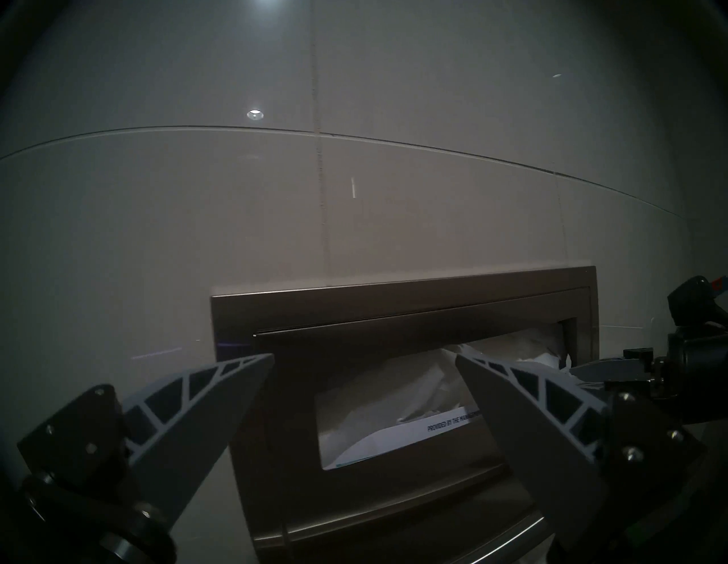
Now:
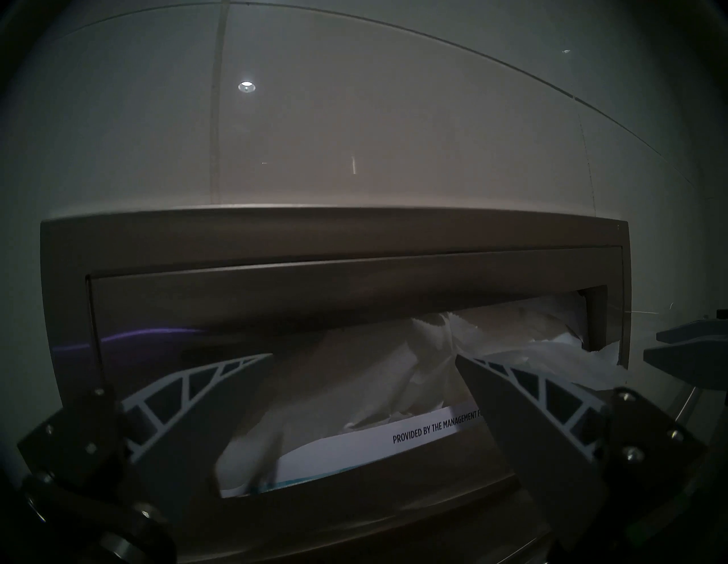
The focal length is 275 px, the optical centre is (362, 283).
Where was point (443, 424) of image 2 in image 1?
[459, 418]
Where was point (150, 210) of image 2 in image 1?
[290, 287]
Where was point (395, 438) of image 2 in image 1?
[429, 428]
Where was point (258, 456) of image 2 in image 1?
[343, 442]
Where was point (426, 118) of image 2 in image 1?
[448, 215]
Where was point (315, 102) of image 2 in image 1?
[382, 213]
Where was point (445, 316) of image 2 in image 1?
[461, 346]
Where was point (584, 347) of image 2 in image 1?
[560, 363]
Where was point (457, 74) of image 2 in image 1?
[469, 178]
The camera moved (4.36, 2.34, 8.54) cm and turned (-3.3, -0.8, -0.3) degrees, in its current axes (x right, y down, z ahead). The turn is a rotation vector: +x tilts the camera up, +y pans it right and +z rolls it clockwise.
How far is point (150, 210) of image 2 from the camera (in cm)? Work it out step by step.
Same point in image 1: (290, 287)
Lens distortion: too large to triangulate
Depth by eye ≈ 10.8 cm
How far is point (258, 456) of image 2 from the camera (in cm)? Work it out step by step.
Same point in image 1: (343, 442)
Lens distortion: too large to triangulate
Depth by eye ≈ 14.1 cm
